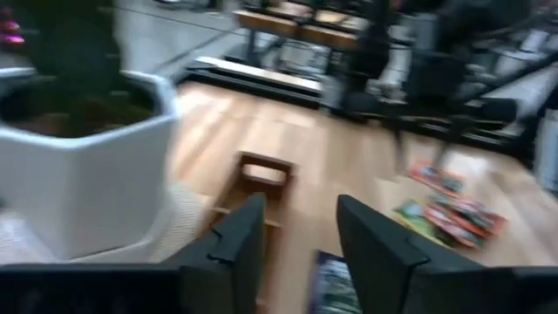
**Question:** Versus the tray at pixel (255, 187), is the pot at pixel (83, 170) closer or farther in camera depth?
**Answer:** closer

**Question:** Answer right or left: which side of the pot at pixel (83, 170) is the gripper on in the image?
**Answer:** right

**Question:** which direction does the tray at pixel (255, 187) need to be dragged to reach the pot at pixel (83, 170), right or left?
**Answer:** left

